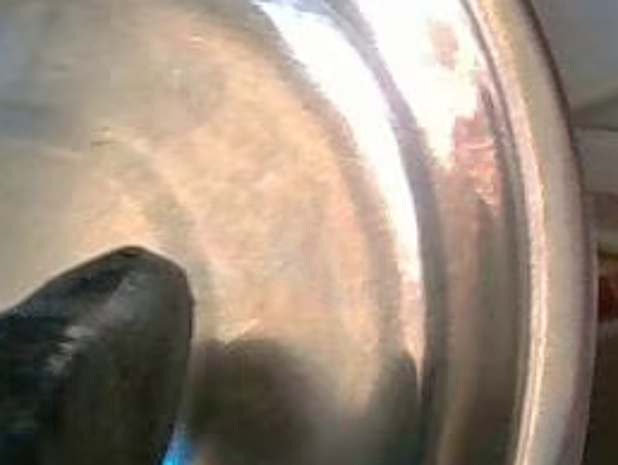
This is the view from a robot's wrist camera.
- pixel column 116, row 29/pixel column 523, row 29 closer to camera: Pixel column 523, row 29
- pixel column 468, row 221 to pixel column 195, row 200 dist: 4.6 cm
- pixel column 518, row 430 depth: 7.6 cm
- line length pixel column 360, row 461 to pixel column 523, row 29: 4.9 cm
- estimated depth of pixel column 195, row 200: 12.9 cm
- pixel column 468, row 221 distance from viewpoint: 9.5 cm
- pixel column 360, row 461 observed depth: 10.6 cm
